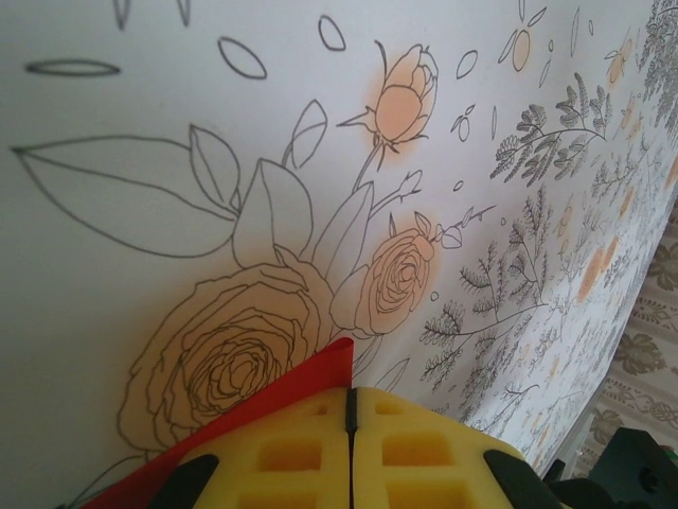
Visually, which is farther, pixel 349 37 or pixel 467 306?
pixel 467 306

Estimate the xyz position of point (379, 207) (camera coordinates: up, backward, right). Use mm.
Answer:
(9, -81, 7)

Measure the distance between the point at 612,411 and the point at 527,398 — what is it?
52.2cm

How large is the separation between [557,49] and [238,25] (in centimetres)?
10.5

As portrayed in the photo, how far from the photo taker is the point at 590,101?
0.499 ft

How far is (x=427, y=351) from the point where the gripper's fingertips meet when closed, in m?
0.035

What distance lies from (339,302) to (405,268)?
21mm

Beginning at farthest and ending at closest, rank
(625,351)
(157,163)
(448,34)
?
(625,351), (448,34), (157,163)

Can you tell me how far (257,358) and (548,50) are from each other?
11.2 cm

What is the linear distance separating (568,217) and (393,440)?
0.151 metres

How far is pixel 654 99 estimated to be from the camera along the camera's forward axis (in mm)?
228

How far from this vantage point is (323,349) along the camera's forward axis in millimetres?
83

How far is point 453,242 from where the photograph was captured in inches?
4.31

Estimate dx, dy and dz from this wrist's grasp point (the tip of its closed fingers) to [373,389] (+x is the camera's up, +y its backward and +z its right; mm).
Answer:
(6, 6, 5)

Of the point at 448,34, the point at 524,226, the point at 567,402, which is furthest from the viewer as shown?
the point at 567,402

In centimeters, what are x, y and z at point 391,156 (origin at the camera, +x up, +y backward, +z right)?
(1.9, -7.9, 0.9)

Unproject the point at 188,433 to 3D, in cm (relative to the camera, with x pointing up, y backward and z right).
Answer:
(-2.8, -6.5, -2.5)

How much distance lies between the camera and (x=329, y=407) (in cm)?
7.9

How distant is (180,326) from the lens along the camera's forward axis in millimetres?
58

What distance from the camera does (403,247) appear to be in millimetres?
92

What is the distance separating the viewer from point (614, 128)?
189mm

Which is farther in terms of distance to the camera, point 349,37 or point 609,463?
point 609,463

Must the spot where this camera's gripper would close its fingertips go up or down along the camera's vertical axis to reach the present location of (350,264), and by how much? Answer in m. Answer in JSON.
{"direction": "up", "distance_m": 0.033}

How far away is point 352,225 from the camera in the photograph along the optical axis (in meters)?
0.077

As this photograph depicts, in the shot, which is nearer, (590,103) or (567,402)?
(590,103)

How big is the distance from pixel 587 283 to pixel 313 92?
0.263 m

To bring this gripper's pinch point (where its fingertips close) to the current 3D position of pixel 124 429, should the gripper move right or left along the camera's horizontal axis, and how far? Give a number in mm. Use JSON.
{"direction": "left", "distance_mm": 32}
